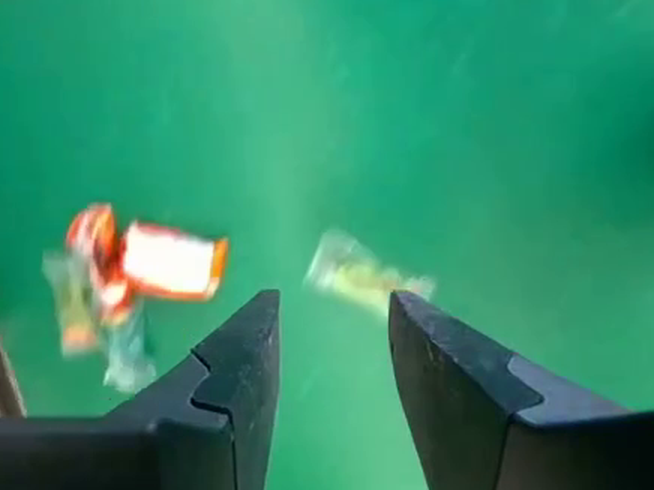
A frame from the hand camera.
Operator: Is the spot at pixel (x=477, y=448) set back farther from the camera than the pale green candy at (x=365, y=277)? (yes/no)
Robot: no
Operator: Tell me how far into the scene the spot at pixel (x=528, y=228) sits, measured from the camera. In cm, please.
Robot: The spot at pixel (x=528, y=228) sits about 31 centimetres away.
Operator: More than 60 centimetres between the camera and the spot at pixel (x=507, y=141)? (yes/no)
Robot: no
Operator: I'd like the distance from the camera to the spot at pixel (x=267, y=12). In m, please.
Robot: Somewhere near 0.31 metres.
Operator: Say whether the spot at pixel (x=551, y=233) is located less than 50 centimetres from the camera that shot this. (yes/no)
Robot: yes
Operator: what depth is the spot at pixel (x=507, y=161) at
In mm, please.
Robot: Depth: 310 millimetres.
